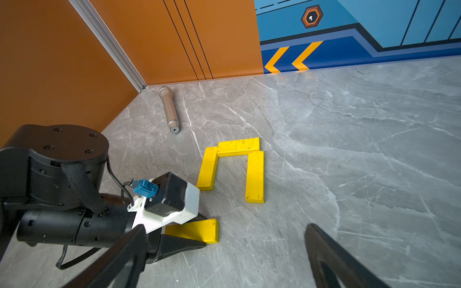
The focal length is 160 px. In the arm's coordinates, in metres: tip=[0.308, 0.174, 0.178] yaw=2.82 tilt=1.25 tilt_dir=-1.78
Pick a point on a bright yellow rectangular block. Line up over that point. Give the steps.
Bright yellow rectangular block: pixel (236, 147)
Going straight down, the gripper lands at: (266, 273)
Gap right in the picture ≈ -0.028 m
Gap up in the picture ≈ 0.195 m
Picture right, in the arm's axes = (cos(yaw), sin(yaw)) = (cos(2.82), sin(2.82)) = (-0.949, 0.316)
Picture up, in the arm's axes = (-sin(yaw), cos(yaw)) = (-0.316, -0.949)
Move = gap right × picture right + gap up × picture up = -0.028 × (-0.949, 0.316) + 0.195 × (-0.316, -0.949) = (-0.035, -0.194) m
Target = tip + move = (0.308, 0.174) + (-0.035, -0.194) = (0.273, -0.020) m
Distance to move = √((-0.035)² + (-0.194)²) = 0.197 m
Lined up to begin with (within 0.02 m)? 0.197 ≥ 0.02, so no
